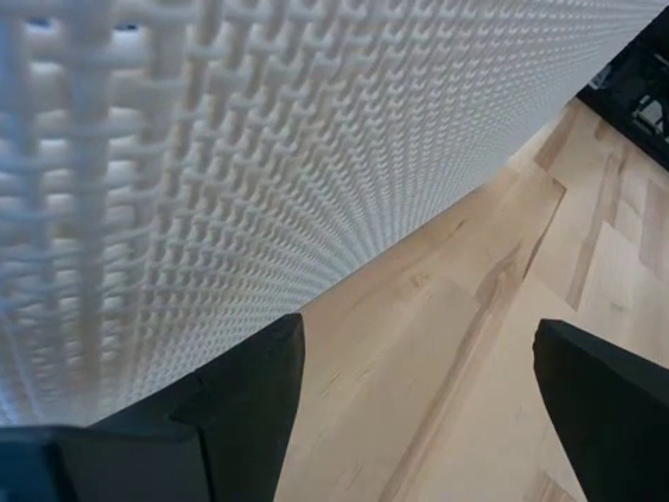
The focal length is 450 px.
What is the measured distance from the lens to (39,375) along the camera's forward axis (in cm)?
8.5

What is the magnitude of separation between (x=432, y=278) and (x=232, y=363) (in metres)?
0.200

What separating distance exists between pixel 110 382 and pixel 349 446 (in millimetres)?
111

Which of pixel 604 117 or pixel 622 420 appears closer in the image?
pixel 622 420

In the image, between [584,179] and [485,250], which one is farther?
[584,179]

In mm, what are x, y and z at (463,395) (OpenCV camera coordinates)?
(65, 73, 221)

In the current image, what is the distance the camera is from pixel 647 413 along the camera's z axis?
0.063 metres

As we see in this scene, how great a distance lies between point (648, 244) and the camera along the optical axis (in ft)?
1.281

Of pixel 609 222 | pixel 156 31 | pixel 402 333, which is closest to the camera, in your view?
pixel 156 31

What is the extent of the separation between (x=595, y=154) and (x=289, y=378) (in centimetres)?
50.4

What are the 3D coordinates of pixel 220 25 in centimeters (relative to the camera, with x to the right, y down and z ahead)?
(-1.2, -2.5, 5.1)

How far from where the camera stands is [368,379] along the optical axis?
8.21 inches

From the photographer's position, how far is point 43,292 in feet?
0.220

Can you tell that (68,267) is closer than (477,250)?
Yes

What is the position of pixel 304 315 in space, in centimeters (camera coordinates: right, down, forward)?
(-1.4, 3.1, 21.7)

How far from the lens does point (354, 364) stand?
0.692ft

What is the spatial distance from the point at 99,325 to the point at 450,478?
16.7 cm

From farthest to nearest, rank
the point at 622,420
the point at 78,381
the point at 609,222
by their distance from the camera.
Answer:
the point at 609,222, the point at 78,381, the point at 622,420

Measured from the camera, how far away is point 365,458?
0.610 ft

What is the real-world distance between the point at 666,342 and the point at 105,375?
364 millimetres

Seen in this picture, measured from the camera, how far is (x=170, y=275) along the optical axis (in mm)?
88

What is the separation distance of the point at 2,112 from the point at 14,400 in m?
0.065

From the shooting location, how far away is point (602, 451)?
74 millimetres
